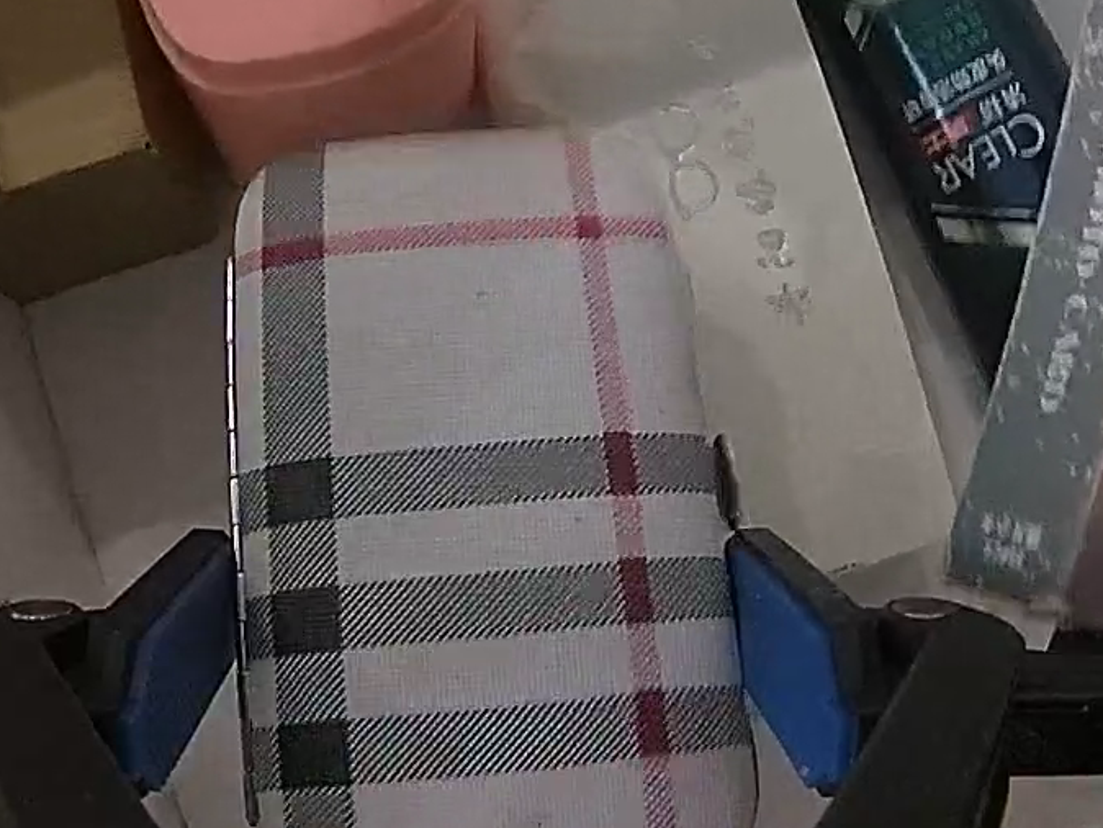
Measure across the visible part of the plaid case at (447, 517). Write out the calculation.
Real span ≈ 6.1 cm
Edge pixels: (232, 527), (732, 505)
Span in the image = √((732 − 232)² + (527 − 505)²) = 500 px
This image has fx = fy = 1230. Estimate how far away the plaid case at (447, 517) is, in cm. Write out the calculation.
Distance = focal length × real span / span in the image = 1230 × 6.1 / 500 = 15.0 cm
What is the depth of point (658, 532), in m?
0.141
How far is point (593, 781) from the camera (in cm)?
12.9
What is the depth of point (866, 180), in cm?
23.6
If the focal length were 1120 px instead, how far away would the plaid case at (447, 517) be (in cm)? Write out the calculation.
Distance = focal length × real span / span in the image = 1120 × 6.1 / 500 = 13.7 cm
